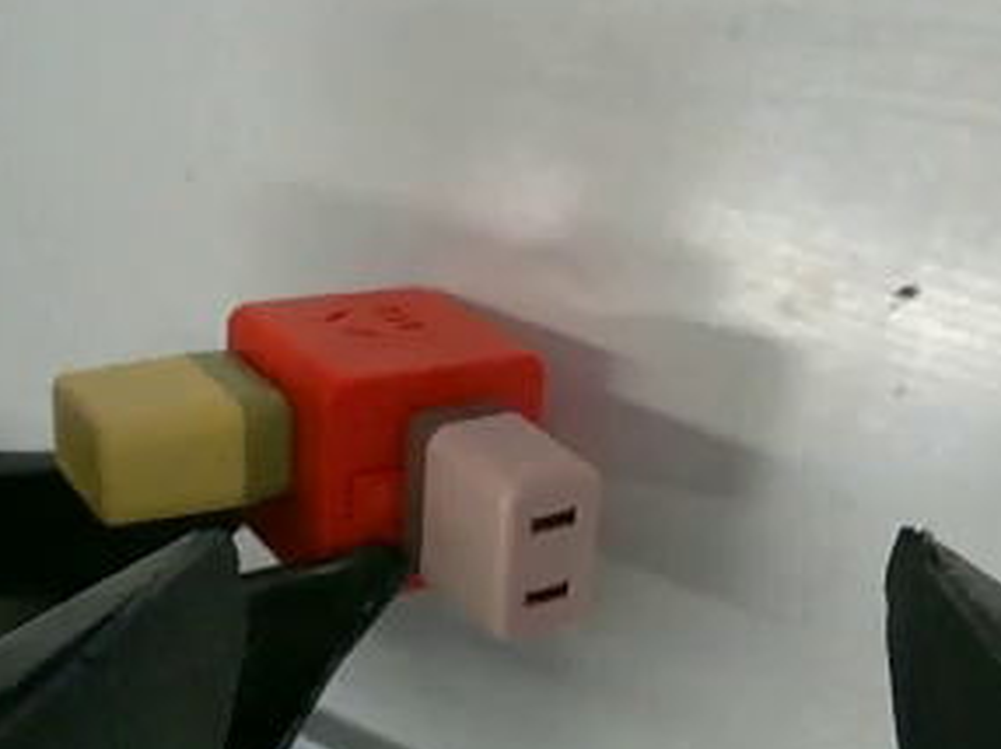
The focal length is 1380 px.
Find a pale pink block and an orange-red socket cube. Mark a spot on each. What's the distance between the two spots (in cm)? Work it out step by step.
Pale pink block: at (512, 502), depth ~ 29.3 cm
Orange-red socket cube: at (355, 362), depth ~ 31.6 cm
Offset in the image plane ~ 4.8 cm
Depth offset = 31.6 - 29.3 = 2.3 cm
Straight-line distance = sqrt(offset in the image plane**2 + depth offset**2) = sqrt(4.8**2 + 2.3**2) = 5.3 cm
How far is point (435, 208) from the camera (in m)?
0.372
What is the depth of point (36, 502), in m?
0.333
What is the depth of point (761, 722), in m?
0.363
